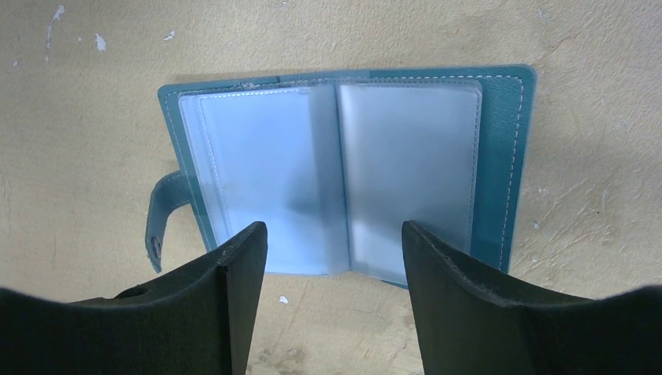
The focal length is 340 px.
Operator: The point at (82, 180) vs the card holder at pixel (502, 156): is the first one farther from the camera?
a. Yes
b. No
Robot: a
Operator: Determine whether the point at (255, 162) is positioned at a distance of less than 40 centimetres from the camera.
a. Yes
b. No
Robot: a
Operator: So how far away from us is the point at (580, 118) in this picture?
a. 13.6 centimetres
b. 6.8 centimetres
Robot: a
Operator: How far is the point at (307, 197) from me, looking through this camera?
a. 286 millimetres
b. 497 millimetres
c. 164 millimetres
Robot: c
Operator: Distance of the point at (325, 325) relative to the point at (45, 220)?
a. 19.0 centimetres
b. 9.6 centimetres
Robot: a
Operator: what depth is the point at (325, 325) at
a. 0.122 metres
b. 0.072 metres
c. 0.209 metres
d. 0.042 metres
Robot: c
